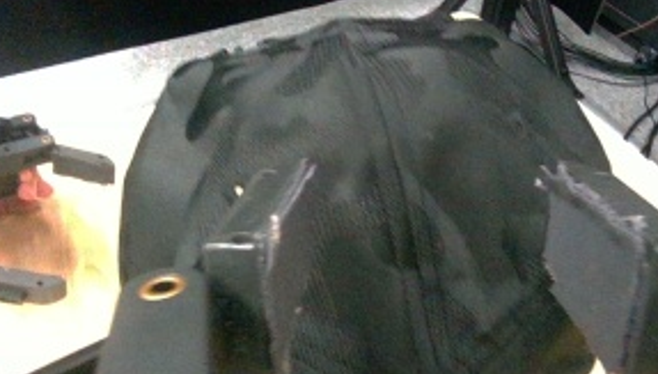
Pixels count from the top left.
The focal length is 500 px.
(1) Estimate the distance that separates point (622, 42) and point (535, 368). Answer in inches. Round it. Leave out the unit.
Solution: 67
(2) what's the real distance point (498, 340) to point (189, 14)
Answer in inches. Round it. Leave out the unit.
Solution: 46
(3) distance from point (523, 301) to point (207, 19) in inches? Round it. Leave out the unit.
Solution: 47
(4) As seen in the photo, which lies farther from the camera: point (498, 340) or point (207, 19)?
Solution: point (207, 19)
